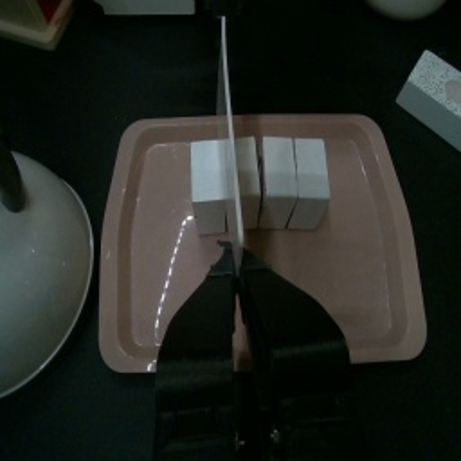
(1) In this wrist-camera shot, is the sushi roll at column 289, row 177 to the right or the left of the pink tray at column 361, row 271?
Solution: left
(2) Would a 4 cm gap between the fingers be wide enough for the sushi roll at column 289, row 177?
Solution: yes
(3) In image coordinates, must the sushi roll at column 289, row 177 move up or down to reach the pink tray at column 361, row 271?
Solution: down
